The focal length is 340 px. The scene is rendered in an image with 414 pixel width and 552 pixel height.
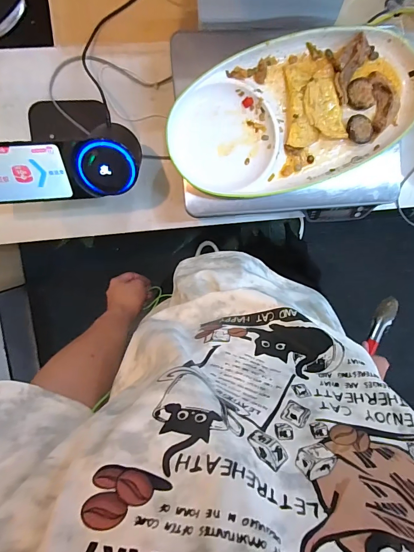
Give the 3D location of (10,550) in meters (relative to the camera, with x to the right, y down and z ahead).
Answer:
(-0.093, 0.131, 0.177)

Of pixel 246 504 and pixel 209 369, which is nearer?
pixel 246 504

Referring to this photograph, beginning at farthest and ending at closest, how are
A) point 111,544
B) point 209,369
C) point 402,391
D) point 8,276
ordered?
1. point 402,391
2. point 8,276
3. point 209,369
4. point 111,544

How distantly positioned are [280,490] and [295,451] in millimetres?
36

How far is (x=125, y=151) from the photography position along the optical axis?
1.455ft

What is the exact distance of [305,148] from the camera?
483mm

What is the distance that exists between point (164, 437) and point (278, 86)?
462 mm

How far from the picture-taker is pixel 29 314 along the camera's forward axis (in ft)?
3.860

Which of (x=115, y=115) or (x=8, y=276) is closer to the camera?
(x=115, y=115)

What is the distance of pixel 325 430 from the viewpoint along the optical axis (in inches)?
9.55

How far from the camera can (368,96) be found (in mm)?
452

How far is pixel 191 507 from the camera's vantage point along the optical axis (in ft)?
0.595

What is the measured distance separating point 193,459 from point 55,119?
56.0 cm

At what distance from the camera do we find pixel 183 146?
47.0cm

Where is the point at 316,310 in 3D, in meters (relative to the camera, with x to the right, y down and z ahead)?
(0.169, 0.053, 0.506)

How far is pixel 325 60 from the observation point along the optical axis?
45.9 centimetres

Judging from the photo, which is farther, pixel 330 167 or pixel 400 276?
pixel 400 276

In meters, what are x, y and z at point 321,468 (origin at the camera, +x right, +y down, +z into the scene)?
(0.074, 0.122, 0.214)

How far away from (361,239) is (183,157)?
115.4 centimetres

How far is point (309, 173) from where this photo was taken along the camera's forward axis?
48.4cm

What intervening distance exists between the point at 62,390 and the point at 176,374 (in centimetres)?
17.1

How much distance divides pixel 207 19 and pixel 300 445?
23.10 inches

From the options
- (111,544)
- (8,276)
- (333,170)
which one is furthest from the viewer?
(8,276)
